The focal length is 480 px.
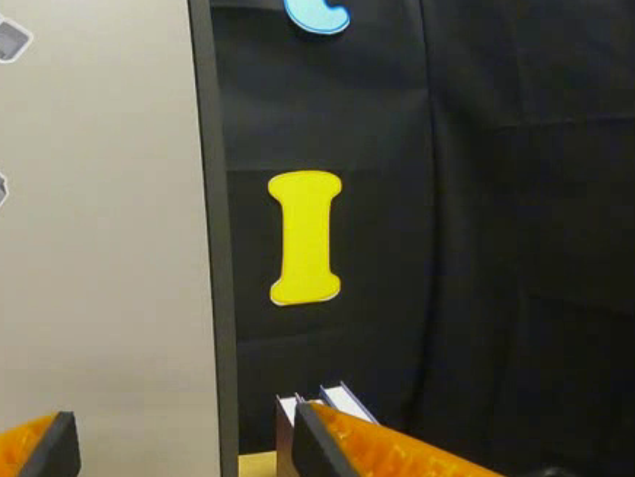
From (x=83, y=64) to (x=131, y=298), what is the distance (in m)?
0.203

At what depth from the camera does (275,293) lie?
109.0cm

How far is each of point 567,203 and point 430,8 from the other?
710mm

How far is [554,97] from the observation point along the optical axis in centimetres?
88.0

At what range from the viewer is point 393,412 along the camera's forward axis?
4.136 feet

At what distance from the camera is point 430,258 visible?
48.82 inches

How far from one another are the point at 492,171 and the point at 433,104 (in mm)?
283

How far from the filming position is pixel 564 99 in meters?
0.856

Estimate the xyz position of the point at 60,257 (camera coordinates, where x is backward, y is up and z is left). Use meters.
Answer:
(-0.298, -0.018, 0.182)

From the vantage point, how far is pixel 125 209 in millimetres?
315

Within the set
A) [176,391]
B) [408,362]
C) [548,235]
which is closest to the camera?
[176,391]

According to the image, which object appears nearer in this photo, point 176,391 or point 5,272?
point 5,272

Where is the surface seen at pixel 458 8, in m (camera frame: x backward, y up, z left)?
(-1.069, 0.654, -0.419)

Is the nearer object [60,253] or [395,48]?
[60,253]

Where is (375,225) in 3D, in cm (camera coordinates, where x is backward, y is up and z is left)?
(-116.5, 3.5, -14.5)

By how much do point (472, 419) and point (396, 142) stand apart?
2.691 feet

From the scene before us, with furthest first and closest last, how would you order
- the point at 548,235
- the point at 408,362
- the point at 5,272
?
1. the point at 408,362
2. the point at 548,235
3. the point at 5,272

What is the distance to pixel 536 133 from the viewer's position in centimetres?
93.7

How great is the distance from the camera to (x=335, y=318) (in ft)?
3.790

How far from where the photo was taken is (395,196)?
1180 mm

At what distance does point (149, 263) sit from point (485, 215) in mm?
931

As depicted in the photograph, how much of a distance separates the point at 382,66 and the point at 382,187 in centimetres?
35.2
